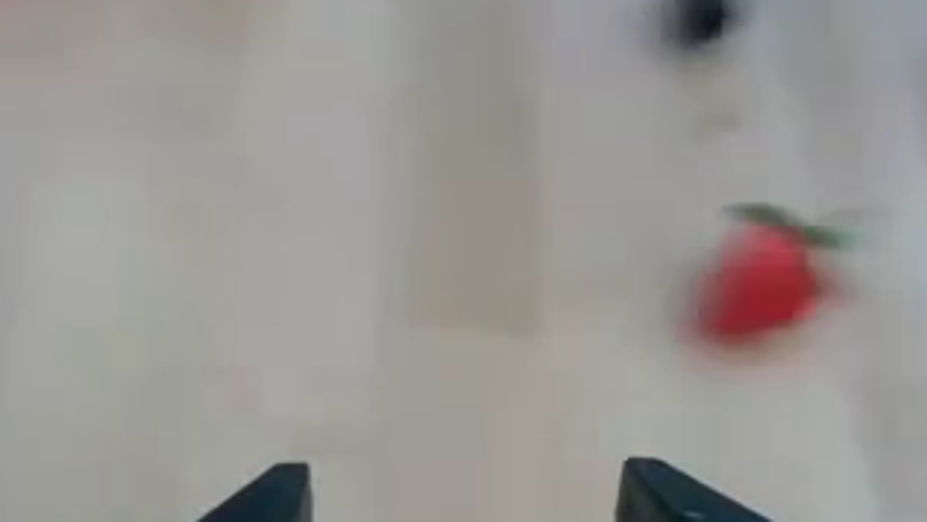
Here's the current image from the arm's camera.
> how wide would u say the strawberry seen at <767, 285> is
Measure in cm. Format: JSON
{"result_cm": 2.9}
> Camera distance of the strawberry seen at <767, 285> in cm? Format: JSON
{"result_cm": 26.4}
